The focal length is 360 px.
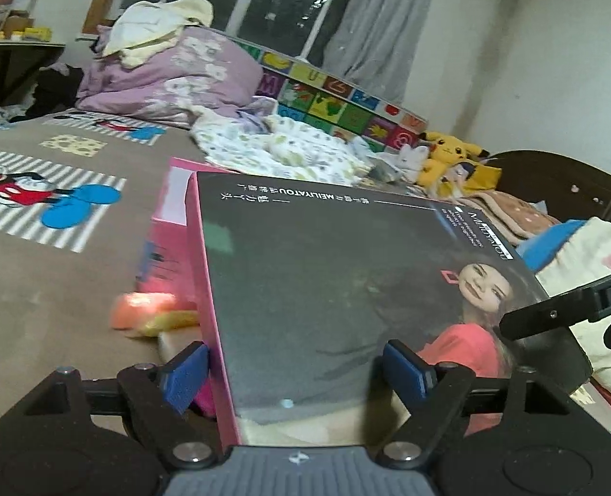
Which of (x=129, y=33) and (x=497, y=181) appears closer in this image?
(x=129, y=33)

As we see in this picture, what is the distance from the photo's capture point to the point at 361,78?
5.691ft

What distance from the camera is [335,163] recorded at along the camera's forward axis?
1018 mm

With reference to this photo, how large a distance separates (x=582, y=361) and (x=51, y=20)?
223.5cm

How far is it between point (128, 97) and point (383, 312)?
1220 mm

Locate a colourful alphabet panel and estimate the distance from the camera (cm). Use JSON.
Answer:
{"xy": [339, 104], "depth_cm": 181.9}

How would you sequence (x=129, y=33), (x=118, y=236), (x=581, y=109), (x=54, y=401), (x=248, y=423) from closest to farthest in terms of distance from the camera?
(x=54, y=401) < (x=248, y=423) < (x=118, y=236) < (x=129, y=33) < (x=581, y=109)

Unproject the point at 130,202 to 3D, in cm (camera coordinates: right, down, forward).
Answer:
(-28.1, -7.5, 52.6)

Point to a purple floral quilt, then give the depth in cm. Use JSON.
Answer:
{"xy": [186, 81], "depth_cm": 113.3}

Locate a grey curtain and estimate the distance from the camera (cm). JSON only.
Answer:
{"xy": [376, 23], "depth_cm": 158.0}

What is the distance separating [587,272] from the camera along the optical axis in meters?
0.694

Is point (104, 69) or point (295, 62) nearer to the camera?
point (104, 69)

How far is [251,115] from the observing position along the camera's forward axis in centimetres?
131.6

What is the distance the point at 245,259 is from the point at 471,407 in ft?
0.378

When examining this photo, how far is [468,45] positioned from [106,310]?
235.2 centimetres

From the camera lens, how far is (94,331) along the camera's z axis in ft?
0.884

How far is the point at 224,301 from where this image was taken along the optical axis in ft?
0.476

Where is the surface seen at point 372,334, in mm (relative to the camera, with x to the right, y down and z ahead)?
(31, 39, 158)

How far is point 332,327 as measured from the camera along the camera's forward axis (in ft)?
0.504

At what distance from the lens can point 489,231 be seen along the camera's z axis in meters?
0.276
